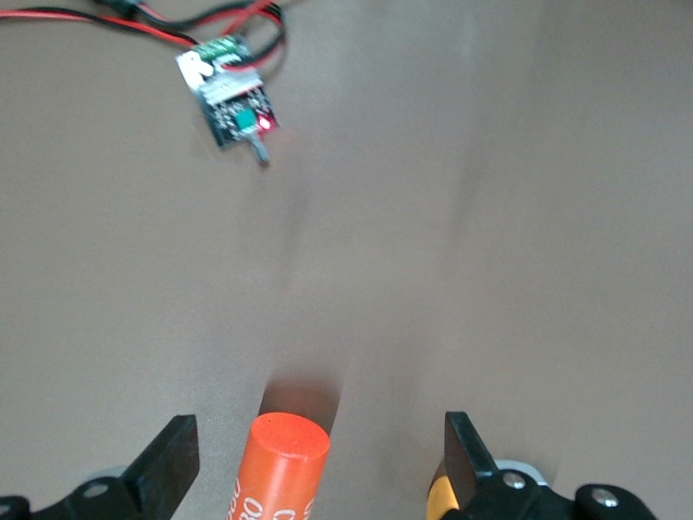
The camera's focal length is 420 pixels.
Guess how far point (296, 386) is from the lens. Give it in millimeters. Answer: 253 millimeters
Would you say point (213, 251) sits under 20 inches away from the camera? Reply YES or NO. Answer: YES
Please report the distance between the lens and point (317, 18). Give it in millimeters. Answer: 229 millimeters
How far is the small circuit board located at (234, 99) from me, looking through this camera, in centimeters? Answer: 22.3 centimeters
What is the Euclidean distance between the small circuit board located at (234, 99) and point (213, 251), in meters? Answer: 0.084 meters
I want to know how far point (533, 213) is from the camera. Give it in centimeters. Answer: 25.3 centimeters
